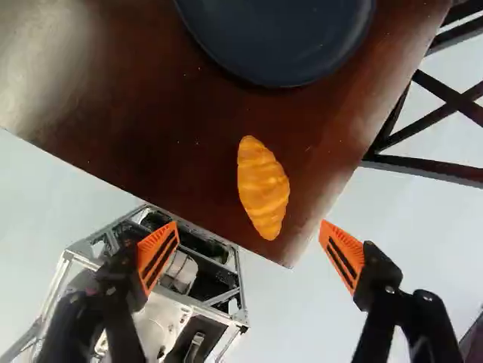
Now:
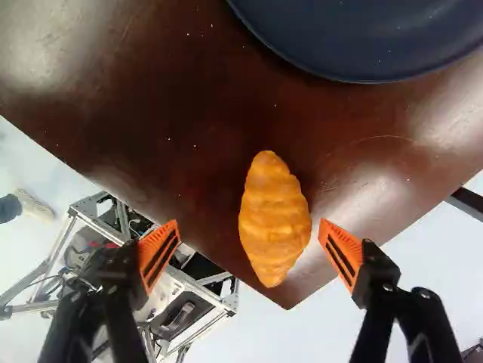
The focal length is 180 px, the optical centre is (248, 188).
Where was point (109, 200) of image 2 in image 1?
[101, 242]
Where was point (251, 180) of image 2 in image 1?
[241, 154]
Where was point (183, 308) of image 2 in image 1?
[193, 341]
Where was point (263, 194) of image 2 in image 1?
[251, 161]
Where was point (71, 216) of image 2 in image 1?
[66, 261]
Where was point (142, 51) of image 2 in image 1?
[155, 88]
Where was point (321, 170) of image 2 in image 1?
[285, 145]
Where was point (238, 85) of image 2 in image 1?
[220, 99]
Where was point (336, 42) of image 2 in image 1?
[273, 67]
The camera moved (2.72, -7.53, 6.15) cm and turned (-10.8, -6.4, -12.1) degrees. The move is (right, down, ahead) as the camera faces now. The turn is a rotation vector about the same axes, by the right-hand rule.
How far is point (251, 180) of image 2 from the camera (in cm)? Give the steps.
In image 1: (241, 154)
Lens distortion: small
Without the rotation = (241, 154) rotated by (10.8, 6.4, 12.1) degrees = (273, 119)
Parallax in y = 119 - 180 = -61 px
Pixels from centre = 119 - 188 = -69 px
Depth = (focal length * move down - pixels from centre * move ahead) / parallax = (180 * (-7.53) - (-69) * 6.15) / (-61) = (-1355.4 - (-424.35)) / (-61) = -931.05 / (-61) = 15.3 cm
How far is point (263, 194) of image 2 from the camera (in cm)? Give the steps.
In image 1: (251, 161)
Lens distortion: small
Without the rotation = (251, 161) rotated by (10.8, 6.4, 12.1) degrees = (281, 128)
Parallax in y = 128 - 194 = -66 px
Pixels from centre = 128 - 188 = -60 px
Depth = (focal length * move down - pixels from centre * move ahead) / parallax = (180 * (-7.53) - (-60) * 6.15) / (-66) = (-1355.4 - (-369)) / (-66) = -986.4 / (-66) = 14.9 cm
